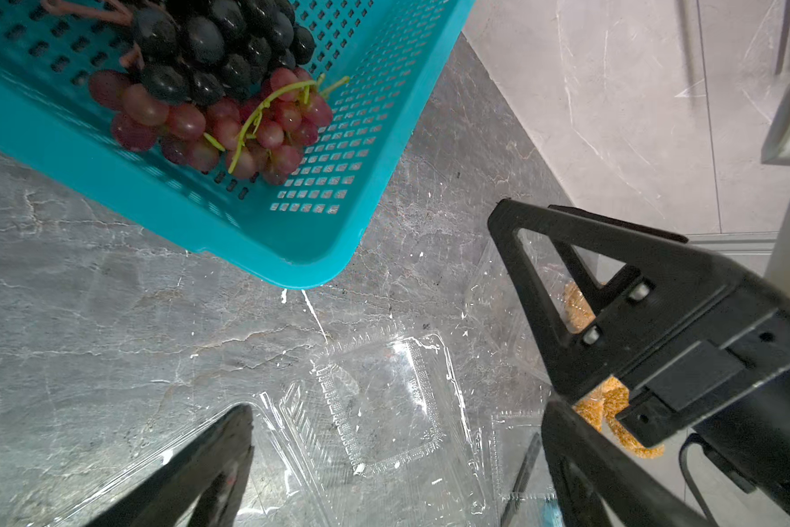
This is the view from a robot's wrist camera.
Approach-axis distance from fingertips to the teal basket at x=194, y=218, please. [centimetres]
5.1 centimetres.

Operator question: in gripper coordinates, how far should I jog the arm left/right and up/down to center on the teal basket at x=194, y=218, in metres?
0.082 metres left / 0.047 metres up.

